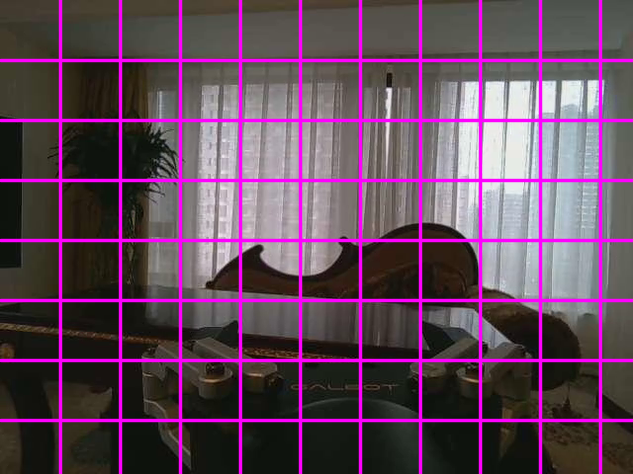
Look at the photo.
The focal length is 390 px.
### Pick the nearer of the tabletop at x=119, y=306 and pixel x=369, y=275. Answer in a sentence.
The tabletop at x=119, y=306 is the nearer one.

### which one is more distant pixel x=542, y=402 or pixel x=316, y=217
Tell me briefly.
Looks like pixel x=316, y=217.

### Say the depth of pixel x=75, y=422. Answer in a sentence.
I'd say 1.9 m.

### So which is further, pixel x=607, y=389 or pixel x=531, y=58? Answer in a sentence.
Pixel x=531, y=58 is farther.

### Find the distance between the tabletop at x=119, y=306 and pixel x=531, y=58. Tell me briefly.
Close to 3.2 m.

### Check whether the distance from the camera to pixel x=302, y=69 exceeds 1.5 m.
Yes

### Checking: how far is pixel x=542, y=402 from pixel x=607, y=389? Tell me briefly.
About 0.4 m, straight-line.

